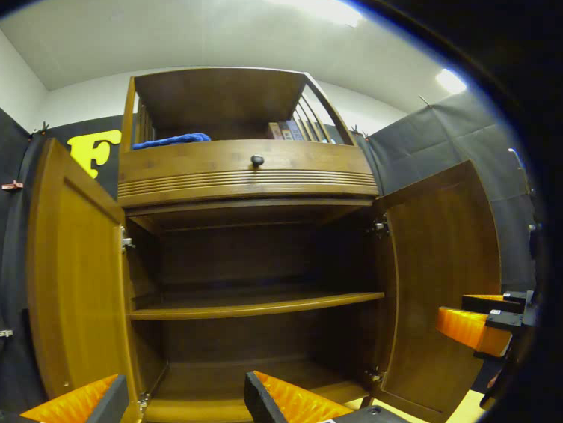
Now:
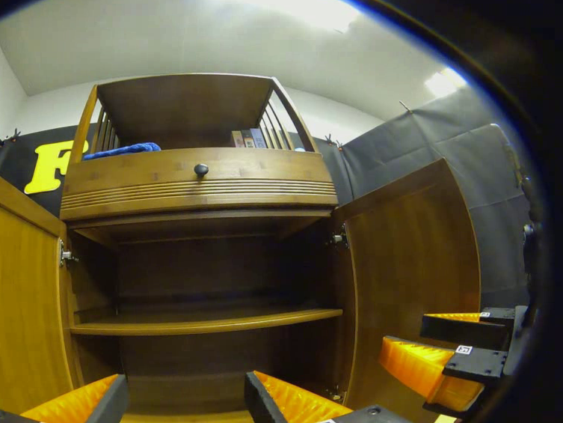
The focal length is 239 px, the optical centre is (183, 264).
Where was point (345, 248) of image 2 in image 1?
[387, 235]
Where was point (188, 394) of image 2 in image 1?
[232, 379]
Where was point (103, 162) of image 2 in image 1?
[157, 151]
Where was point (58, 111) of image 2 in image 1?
[82, 104]
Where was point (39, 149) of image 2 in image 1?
[72, 140]
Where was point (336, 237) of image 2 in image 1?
[378, 225]
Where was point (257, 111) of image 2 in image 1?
[290, 103]
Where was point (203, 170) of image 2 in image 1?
[259, 160]
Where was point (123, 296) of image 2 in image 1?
[168, 284]
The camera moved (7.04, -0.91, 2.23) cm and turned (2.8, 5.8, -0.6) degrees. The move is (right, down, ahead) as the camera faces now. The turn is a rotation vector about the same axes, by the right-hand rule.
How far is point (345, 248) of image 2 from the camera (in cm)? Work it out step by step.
Same point in image 1: (387, 235)
Lens distortion: too large to triangulate
Estimated depth ≈ 37.7 cm
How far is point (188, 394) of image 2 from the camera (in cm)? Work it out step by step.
Same point in image 1: (232, 379)
Lens distortion: too large to triangulate
Estimated depth ≈ 63.4 cm
